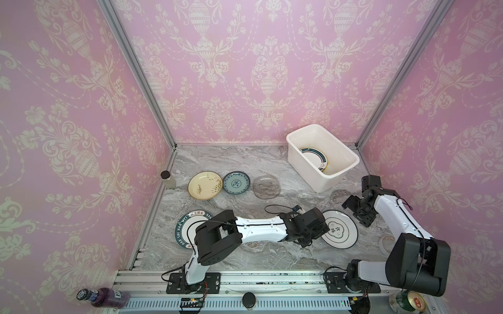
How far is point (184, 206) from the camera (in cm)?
97.3
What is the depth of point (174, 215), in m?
0.935
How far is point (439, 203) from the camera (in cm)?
73.9
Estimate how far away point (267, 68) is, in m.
0.905
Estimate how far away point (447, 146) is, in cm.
70.7
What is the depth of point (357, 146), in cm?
126.5
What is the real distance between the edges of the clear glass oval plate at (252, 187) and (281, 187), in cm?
15.3
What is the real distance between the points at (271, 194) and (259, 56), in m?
0.654
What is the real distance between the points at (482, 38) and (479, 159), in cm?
37.5
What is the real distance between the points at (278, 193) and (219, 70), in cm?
66.2
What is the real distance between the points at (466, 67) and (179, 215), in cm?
126.7
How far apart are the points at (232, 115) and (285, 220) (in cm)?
70.3
